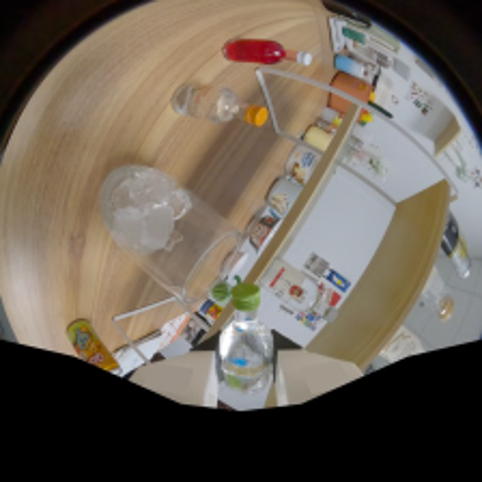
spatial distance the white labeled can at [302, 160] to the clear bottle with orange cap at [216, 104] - 47.3 cm.
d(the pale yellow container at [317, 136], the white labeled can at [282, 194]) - 24.6 cm.
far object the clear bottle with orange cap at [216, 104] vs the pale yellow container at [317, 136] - The pale yellow container.
